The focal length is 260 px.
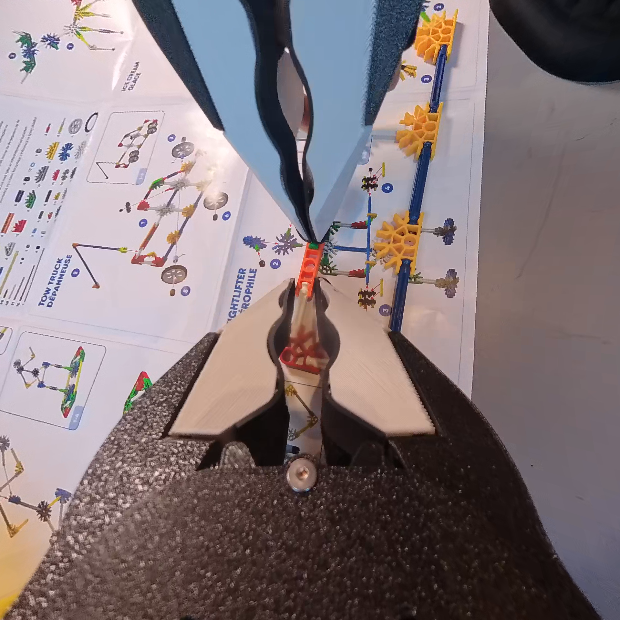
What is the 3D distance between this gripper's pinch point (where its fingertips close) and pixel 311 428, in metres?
0.078

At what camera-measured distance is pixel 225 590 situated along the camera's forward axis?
39 millimetres

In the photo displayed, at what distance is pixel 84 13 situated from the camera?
238 millimetres

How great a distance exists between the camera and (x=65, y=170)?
0.690 ft

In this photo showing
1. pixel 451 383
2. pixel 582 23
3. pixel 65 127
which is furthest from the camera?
pixel 65 127

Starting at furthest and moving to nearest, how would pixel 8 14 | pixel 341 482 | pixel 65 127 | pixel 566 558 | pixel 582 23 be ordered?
pixel 8 14
pixel 65 127
pixel 582 23
pixel 566 558
pixel 341 482

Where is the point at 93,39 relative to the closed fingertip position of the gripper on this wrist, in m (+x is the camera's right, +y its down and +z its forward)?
(-0.195, -0.228, 0.081)

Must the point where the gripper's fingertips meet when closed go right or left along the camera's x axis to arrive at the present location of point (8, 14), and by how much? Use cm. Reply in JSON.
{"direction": "left", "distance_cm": 28.0}

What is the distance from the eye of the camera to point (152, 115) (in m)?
0.207

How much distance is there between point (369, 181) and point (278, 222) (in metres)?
0.063

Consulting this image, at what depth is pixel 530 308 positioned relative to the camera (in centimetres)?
13.2

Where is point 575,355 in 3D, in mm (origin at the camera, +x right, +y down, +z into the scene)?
(127, 22, 124)

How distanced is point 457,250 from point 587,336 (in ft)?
0.236

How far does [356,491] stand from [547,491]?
12.4 centimetres

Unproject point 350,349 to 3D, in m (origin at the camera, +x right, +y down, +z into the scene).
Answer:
(0.014, 0.014, 0.089)

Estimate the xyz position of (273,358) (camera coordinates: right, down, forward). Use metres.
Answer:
(-0.012, 0.016, 0.086)

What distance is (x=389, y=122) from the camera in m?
0.170

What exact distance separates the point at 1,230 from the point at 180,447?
275mm

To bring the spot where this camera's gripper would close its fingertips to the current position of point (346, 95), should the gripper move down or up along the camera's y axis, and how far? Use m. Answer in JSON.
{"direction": "up", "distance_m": 0.056}

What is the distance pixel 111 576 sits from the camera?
4.0 cm

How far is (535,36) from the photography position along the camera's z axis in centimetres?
15.5

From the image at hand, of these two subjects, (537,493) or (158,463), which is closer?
(158,463)

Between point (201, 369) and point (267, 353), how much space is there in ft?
0.068

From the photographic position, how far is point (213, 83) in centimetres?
9.3

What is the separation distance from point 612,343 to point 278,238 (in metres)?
0.179

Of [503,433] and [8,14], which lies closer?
[503,433]

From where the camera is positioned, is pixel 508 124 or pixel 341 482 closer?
pixel 341 482
